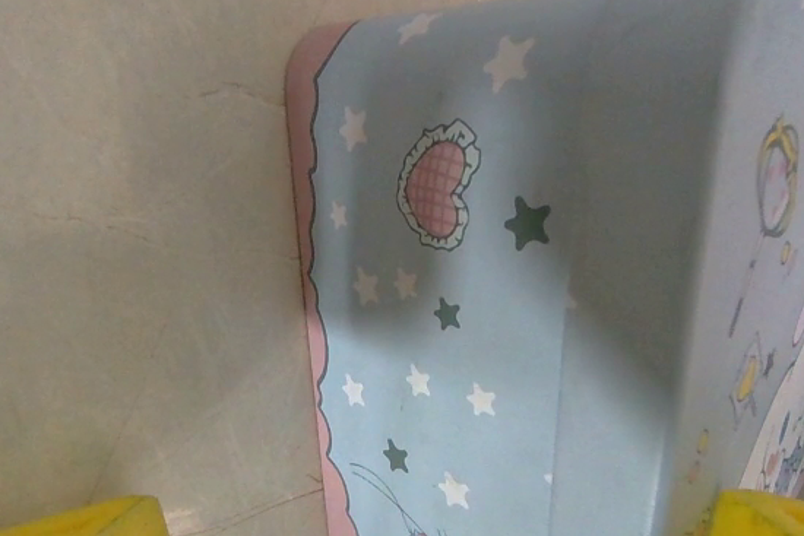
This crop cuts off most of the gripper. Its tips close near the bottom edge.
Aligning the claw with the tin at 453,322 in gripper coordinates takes 3 mm to the right and 34 mm up.
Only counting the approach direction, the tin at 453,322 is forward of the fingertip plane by 6 mm.
